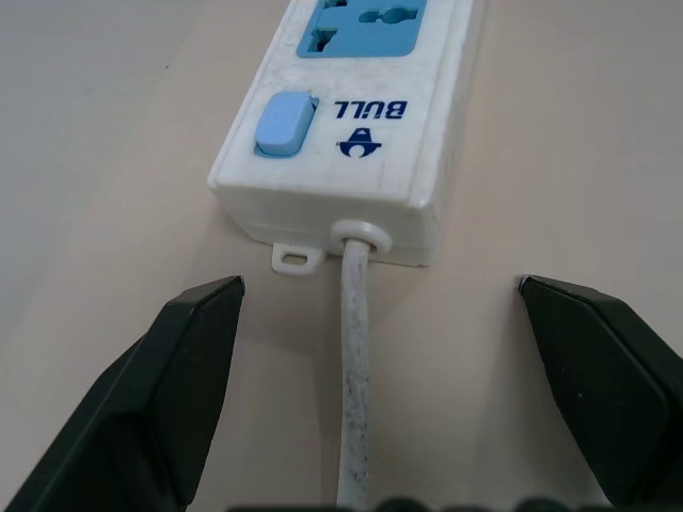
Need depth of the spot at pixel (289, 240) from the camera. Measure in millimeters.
112 millimeters.
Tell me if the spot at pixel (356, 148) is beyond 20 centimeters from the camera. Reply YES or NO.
NO
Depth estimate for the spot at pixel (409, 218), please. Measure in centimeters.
Roughly 9 centimeters from the viewpoint.
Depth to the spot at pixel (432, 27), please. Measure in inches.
4 inches, roughly.
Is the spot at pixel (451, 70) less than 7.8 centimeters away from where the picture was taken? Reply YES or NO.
NO
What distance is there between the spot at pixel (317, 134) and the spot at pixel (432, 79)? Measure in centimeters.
Estimated: 3 centimeters.
